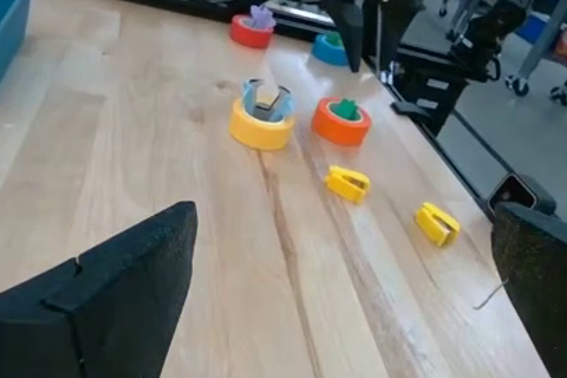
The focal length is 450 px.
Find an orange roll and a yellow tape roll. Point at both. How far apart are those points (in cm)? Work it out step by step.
Orange roll: at (345, 132), depth: about 47.6 cm
Yellow tape roll: at (262, 135), depth: about 41.9 cm
Gap in the image plane: about 8.3 cm
Depth gap = 47.6 - 41.9 = 5.7 cm
Straight-line distance = sqrt(gap in the image plane^2 + depth gap^2) = sqrt(8.3^2 + 5.7^2) = 10.1 cm
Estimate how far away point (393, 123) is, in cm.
57.1
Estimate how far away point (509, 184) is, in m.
0.430
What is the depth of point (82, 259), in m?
0.075
